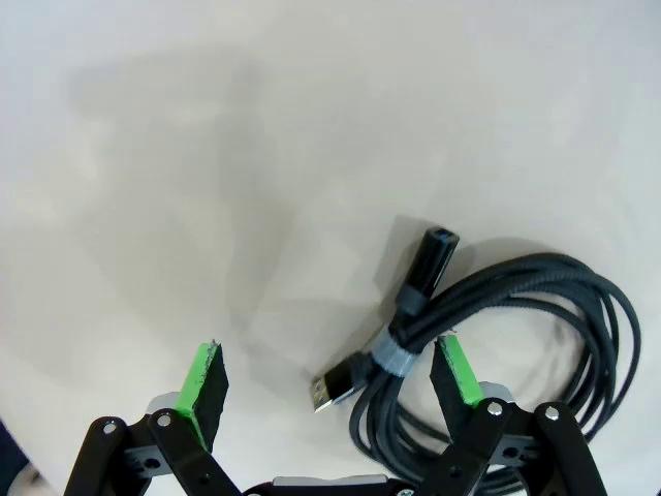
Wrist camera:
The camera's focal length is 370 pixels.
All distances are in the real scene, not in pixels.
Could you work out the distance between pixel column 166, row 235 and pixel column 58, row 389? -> 138 millimetres
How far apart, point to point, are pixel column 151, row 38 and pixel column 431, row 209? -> 126 millimetres
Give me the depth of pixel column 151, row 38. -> 115 millimetres
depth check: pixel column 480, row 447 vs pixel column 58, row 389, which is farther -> Pixel column 58, row 389
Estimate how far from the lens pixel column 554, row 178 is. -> 128 millimetres
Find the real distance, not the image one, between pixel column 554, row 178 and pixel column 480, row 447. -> 105 millimetres
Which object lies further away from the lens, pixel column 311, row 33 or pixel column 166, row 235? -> Pixel column 166, row 235
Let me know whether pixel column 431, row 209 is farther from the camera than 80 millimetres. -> Yes
